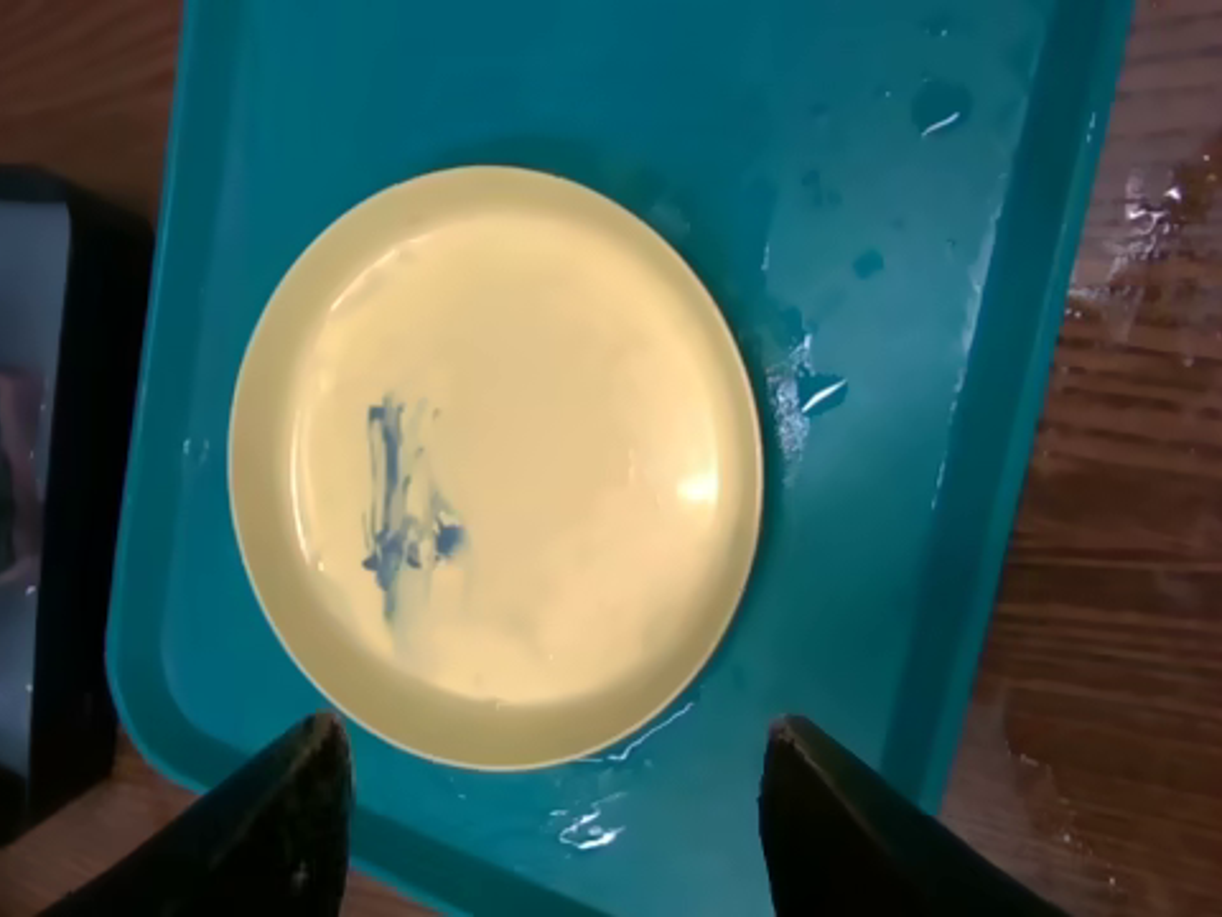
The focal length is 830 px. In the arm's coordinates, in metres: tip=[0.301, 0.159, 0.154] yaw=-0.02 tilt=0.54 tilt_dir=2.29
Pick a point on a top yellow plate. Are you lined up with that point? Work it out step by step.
Top yellow plate: at (495, 469)
Where the gripper would land: (750, 563)
Error right in the image ~ -0.084 m
Error up in the image ~ 0.023 m
Image right, in the arm's axes = (cos(yaw), sin(yaw)) = (cos(-0.02), sin(-0.02)) = (1.000, -0.020)
Image up, in the arm's axes = (-sin(yaw), cos(yaw)) = (0.020, 1.000)
Move = error right * image right + error up * image up = -0.084 * (1.000, -0.020) + 0.023 * (0.020, 1.000) = (-0.084, 0.025) m
New position = tip + move = (0.301, 0.159) + (-0.084, 0.025) = (0.217, 0.184) m
Distance to move = sqrt((-0.084)**2 + 0.025**2) = 0.088 m
Lined up (within 0.02 m)? 0.088 >= 0.02, so no
